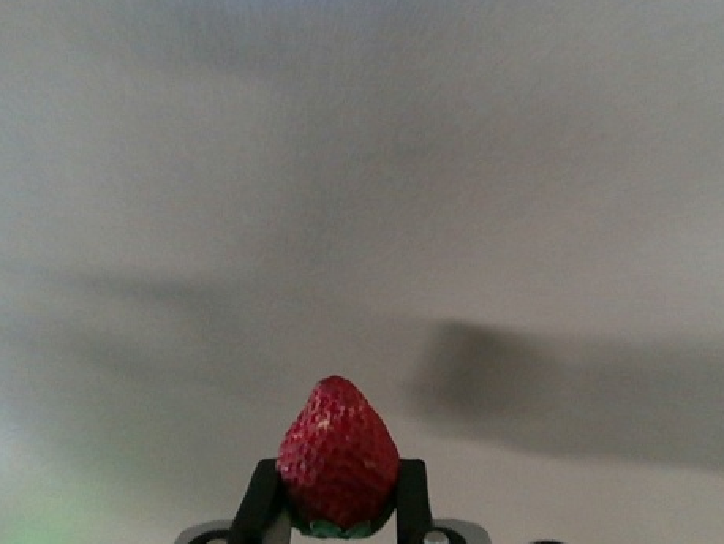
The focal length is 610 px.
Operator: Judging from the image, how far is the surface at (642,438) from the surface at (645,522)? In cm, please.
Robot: The distance is about 3.3 cm.
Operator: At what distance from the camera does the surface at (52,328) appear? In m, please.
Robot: I'd say 0.241 m.
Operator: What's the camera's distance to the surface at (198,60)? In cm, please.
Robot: Maybe 16.1 cm.
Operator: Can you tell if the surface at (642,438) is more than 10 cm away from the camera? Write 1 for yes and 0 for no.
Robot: 1
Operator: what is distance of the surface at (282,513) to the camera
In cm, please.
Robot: The camera is 15.0 cm from the surface at (282,513).
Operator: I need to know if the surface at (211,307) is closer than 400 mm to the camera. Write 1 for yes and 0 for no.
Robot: 1
